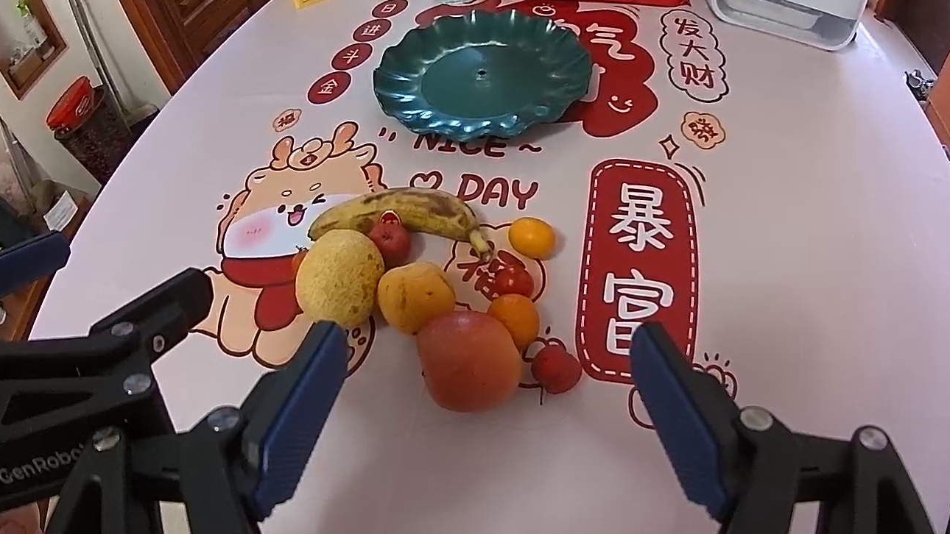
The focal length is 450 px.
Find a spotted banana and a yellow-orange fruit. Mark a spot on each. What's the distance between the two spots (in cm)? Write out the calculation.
Spotted banana: pixel (390, 213), depth ~ 35.6 cm
Yellow-orange fruit: pixel (416, 296), depth ~ 28.7 cm
Difference across the image ~ 6.2 cm
Depth difference = 35.6 - 28.7 = 6.9 cm
Total distance = sqrt(difference across the image**2 + depth difference**2) = sqrt(6.2**2 + 6.9**2) = 9.3 cm
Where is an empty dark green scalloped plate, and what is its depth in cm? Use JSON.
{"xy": [482, 79], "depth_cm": 48.6}
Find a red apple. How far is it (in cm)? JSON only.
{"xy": [471, 360], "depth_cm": 25.0}
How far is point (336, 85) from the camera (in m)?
0.522
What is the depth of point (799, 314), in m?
0.297
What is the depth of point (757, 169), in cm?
39.1
